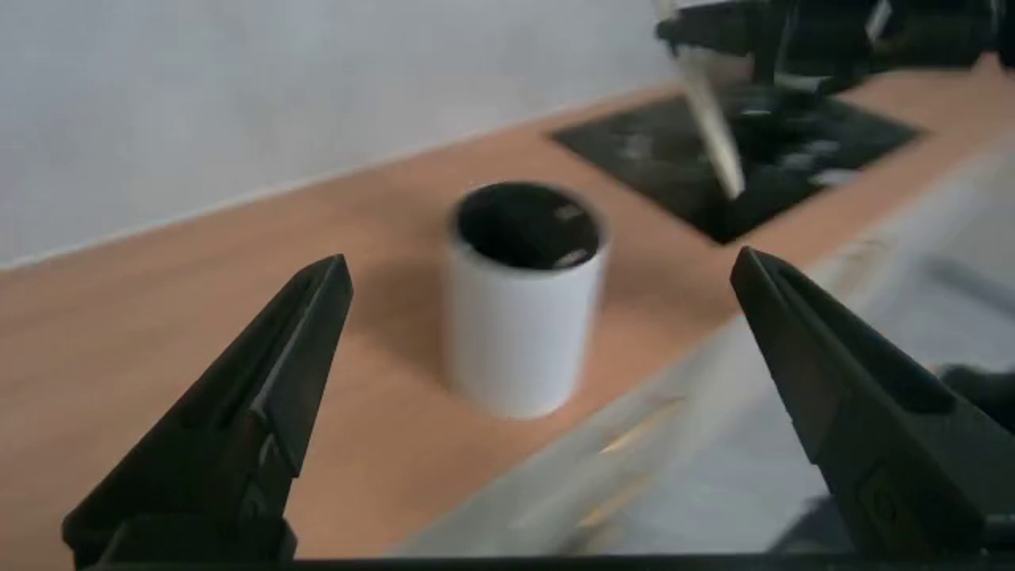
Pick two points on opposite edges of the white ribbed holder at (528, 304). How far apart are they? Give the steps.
Physical span ≈ 12.9 cm
Endpoints: (448, 295), (594, 312)
Span in pixels = √((594 - 448)² + (312 - 295)²) = 147 px
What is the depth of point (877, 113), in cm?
116.9
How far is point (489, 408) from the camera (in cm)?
52.4
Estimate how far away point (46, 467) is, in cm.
46.6
